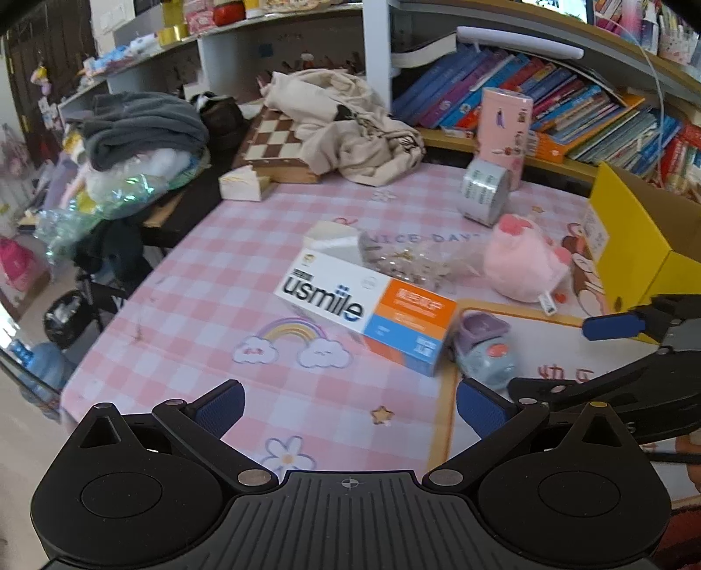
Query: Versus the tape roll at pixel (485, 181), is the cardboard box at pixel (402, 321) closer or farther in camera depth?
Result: Closer
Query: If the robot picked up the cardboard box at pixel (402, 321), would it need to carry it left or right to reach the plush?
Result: Right
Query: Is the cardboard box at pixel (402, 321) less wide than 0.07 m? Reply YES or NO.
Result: YES
